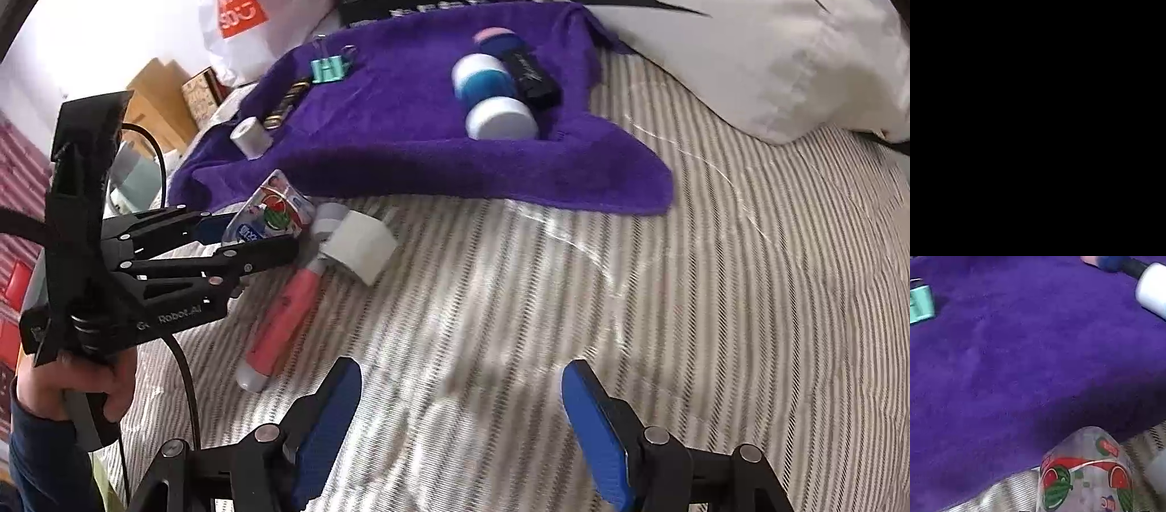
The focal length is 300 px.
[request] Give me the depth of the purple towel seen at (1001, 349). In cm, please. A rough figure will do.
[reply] 19 cm
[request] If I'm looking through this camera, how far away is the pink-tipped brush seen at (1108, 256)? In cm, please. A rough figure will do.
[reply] 24 cm
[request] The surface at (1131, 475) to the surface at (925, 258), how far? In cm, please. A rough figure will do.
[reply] 25 cm
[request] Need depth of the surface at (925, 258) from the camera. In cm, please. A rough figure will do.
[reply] 24 cm
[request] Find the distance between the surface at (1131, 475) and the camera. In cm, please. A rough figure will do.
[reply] 11 cm
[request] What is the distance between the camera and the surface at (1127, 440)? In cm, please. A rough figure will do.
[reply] 15 cm
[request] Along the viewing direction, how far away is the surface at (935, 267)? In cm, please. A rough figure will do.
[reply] 25 cm
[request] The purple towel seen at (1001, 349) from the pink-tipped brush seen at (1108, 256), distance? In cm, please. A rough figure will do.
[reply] 13 cm
